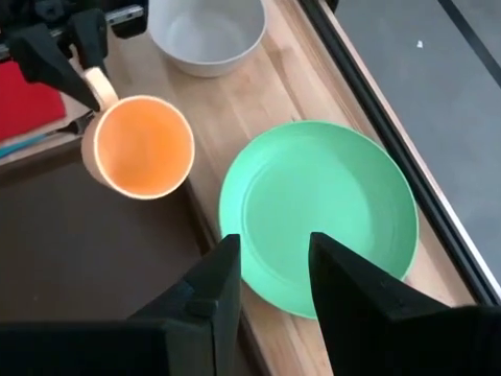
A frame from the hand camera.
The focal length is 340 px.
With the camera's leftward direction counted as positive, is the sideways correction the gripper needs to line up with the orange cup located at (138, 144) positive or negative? Positive
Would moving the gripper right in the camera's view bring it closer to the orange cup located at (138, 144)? No
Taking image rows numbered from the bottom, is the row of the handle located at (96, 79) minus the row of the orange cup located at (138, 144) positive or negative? Positive
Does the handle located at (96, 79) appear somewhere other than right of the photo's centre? Yes
